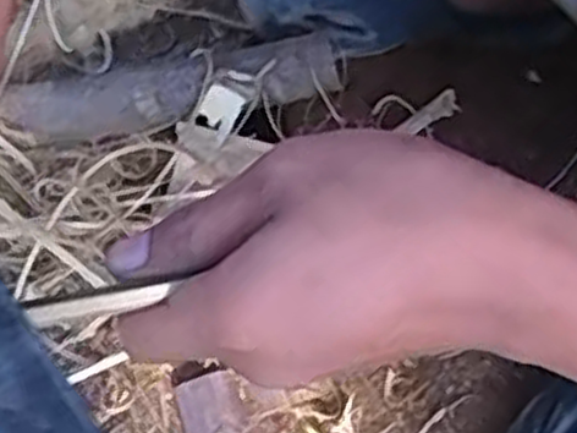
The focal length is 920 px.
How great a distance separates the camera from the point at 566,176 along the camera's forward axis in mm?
703

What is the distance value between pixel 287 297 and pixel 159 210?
0.48 meters

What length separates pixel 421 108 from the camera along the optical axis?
0.73m

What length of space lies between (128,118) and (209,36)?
109 millimetres

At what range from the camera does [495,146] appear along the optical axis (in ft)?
2.36

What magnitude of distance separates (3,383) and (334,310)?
3.43 inches

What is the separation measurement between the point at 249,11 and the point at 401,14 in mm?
117

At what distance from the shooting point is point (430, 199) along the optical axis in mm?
252

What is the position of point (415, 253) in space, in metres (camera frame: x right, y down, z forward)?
(0.035, 0.010, 0.253)

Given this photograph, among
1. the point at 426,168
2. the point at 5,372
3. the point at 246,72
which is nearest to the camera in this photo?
the point at 5,372

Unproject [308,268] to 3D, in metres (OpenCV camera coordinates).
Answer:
(0.005, 0.014, 0.250)

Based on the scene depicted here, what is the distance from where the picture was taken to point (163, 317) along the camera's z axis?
27.5 centimetres

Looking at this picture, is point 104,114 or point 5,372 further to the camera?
point 104,114

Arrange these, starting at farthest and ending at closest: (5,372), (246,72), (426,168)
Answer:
1. (246,72)
2. (426,168)
3. (5,372)

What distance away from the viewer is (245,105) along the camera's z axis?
0.68m

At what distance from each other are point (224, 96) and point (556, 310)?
17.68 inches

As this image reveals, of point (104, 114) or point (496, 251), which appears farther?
point (104, 114)

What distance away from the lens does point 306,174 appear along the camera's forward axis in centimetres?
26.0

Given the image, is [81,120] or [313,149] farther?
[81,120]

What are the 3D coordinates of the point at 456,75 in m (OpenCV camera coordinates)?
(0.136, -0.114, 0.740)

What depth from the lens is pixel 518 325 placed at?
0.857ft

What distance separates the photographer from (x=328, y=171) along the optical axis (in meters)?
0.26

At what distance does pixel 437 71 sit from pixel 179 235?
0.50m
